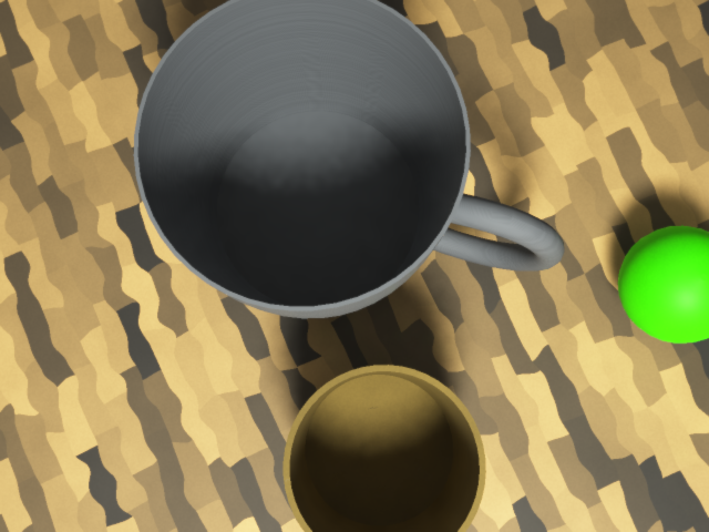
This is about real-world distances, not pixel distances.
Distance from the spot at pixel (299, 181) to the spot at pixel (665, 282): 14.5 centimeters
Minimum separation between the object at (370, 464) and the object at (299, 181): 1.8 centimeters
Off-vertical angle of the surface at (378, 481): 90 deg
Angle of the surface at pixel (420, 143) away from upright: 7 deg
